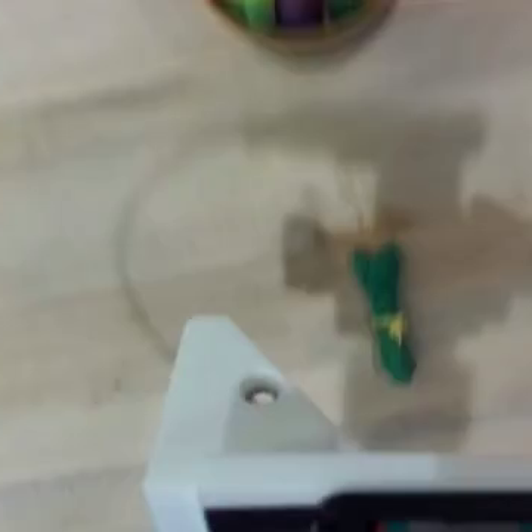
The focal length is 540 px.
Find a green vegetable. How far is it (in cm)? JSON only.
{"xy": [383, 311], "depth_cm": 41.3}
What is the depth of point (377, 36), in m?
0.413
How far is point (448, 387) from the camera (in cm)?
42.2
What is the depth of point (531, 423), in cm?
42.1
